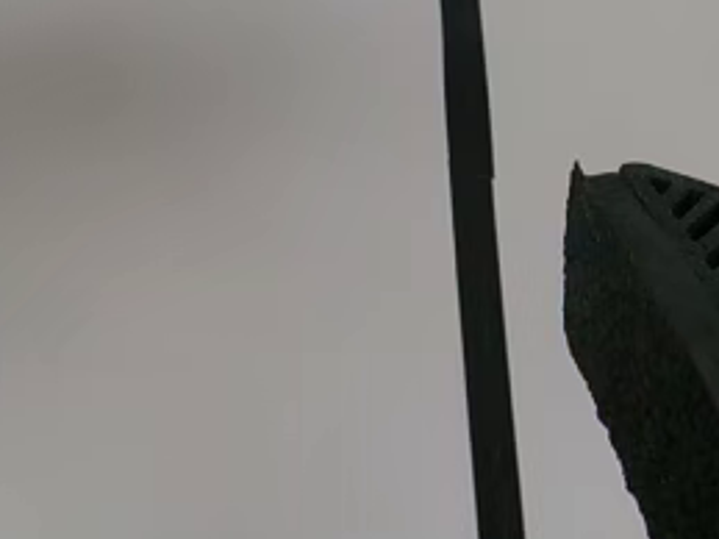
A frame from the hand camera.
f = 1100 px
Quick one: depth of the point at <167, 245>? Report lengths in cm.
45 centimetres
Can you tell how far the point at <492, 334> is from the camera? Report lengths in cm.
45 centimetres
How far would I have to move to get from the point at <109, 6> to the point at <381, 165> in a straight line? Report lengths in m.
0.14 metres
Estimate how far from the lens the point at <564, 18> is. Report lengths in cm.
50 centimetres
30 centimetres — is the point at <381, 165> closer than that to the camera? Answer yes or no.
no
